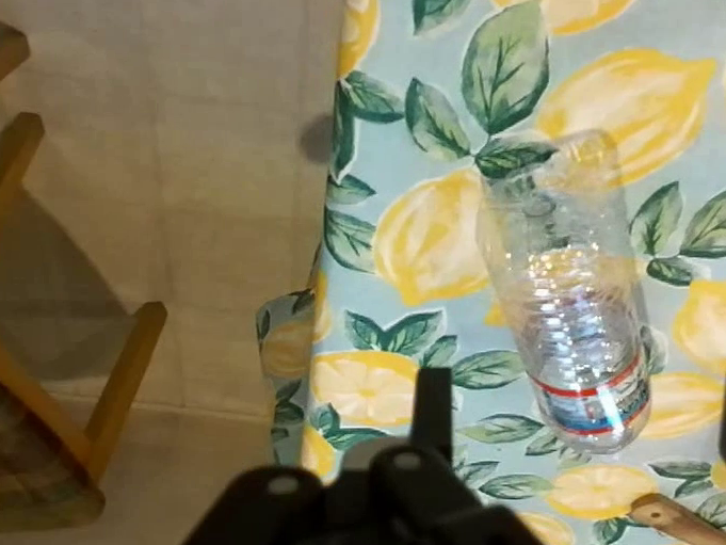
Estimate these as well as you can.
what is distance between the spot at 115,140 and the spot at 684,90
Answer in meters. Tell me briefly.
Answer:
1.14 m or so.
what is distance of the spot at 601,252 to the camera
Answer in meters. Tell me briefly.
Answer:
Close to 0.39 m.
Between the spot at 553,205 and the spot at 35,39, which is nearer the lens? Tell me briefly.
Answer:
Going with the spot at 553,205.
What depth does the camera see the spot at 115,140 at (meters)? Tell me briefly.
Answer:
About 1.32 m.
